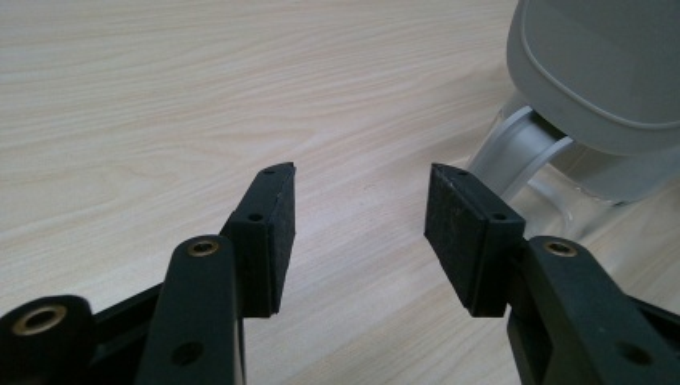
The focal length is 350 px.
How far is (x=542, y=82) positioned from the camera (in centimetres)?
12.9

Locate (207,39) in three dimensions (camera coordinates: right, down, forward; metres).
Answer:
(-0.115, -0.133, 0.300)

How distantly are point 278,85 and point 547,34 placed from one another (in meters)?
0.197

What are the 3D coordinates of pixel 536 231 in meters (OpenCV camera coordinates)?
(0.125, 0.025, 0.221)

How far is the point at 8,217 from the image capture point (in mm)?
170

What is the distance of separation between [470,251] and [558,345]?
0.098 ft

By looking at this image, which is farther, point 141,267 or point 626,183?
point 141,267

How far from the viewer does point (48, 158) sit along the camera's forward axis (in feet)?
0.642

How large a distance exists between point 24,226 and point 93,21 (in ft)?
0.678

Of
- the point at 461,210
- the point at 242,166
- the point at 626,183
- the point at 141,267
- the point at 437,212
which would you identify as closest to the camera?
the point at 461,210

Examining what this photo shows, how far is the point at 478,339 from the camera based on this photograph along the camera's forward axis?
0.171 meters

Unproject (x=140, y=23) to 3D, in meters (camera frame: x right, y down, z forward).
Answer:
(-0.173, -0.147, 0.299)

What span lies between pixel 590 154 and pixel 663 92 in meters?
0.039

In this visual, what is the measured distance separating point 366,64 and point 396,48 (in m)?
0.053

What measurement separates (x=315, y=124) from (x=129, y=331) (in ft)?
0.667

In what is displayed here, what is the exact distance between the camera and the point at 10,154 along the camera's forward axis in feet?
0.633

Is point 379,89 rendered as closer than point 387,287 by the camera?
No

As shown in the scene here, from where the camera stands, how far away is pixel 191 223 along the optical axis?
0.185 meters

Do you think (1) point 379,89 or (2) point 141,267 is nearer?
(2) point 141,267

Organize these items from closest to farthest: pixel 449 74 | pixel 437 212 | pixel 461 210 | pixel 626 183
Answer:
pixel 461 210 → pixel 437 212 → pixel 626 183 → pixel 449 74

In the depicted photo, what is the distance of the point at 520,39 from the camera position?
0.430 ft

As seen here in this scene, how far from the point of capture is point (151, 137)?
0.218 metres

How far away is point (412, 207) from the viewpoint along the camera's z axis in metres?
0.218
